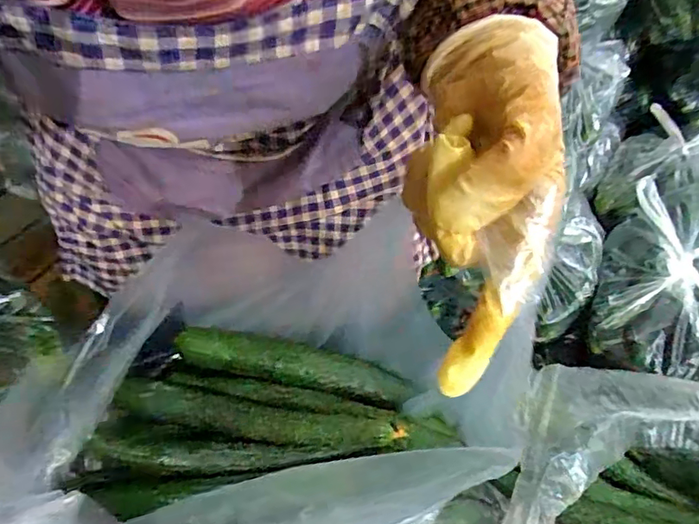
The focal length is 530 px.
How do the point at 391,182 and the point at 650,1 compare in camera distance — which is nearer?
the point at 391,182

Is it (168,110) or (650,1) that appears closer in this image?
(168,110)

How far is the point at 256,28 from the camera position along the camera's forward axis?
255 millimetres

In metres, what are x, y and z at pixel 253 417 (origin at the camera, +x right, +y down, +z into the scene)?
(-0.090, 0.146, 0.505)

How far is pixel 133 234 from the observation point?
0.534 m

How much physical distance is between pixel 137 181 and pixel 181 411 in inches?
8.37

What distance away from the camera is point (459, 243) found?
233 millimetres

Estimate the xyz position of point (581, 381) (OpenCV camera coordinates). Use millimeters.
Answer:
(282, 145, 641)

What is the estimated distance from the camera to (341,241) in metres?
0.544

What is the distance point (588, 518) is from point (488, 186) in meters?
0.482

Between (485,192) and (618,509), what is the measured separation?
51.9 centimetres

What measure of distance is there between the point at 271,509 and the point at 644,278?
1.965 ft

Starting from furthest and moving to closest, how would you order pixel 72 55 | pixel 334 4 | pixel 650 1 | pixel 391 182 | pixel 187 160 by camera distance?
pixel 650 1 > pixel 391 182 > pixel 187 160 > pixel 334 4 > pixel 72 55

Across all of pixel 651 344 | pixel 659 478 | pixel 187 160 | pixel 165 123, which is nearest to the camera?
pixel 165 123

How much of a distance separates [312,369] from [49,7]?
39.0 centimetres

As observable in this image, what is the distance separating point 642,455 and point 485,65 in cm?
54.4

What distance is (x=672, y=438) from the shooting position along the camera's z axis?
59.8 cm

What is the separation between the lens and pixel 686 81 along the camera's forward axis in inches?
42.63

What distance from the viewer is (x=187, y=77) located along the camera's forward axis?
0.268 meters

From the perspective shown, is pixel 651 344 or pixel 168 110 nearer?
pixel 168 110

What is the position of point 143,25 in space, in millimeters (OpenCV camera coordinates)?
(-87, -100, 230)

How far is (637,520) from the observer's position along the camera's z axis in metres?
0.558

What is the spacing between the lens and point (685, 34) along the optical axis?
996 millimetres
